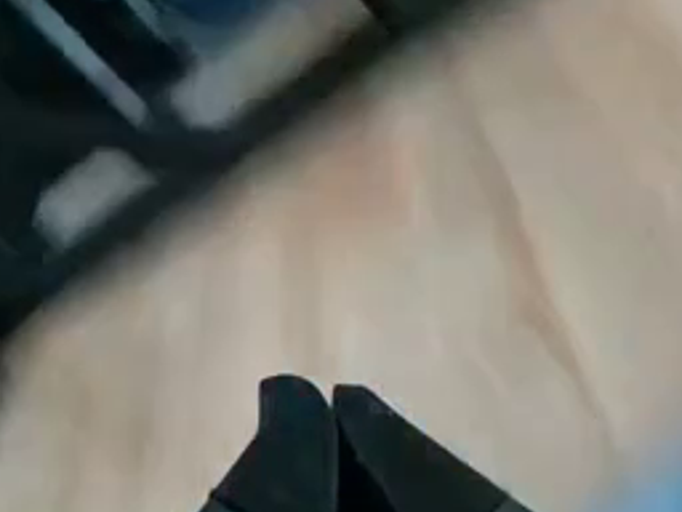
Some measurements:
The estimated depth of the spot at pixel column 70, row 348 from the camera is 50.8 cm.
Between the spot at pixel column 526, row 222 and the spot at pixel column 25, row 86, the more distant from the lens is the spot at pixel column 25, row 86.
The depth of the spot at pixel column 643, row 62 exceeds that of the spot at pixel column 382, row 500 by 26.8 cm.
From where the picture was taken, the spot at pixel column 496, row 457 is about 26.0 cm away.
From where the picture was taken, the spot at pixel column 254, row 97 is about 50.3 cm away.
